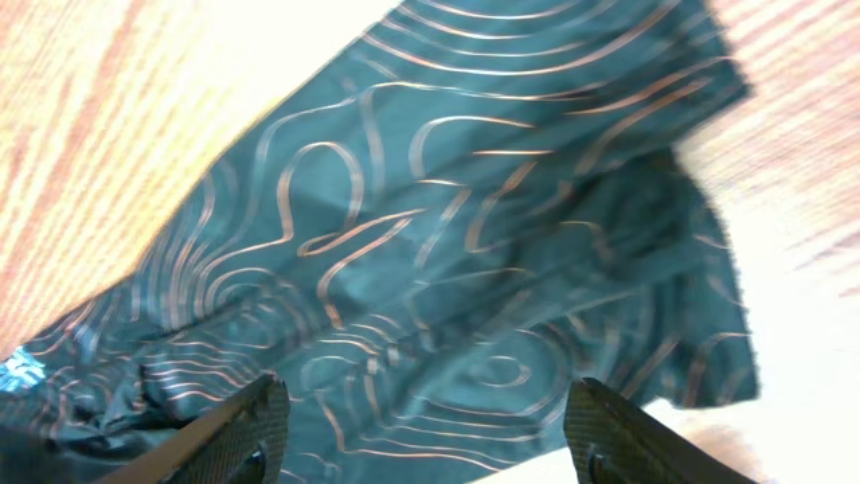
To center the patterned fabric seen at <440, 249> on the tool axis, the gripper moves 0.006 m right and 0.023 m down.
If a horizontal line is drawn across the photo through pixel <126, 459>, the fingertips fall above it.
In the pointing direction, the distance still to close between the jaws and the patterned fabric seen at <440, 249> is 0.124 m.
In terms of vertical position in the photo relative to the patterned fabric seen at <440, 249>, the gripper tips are further down.
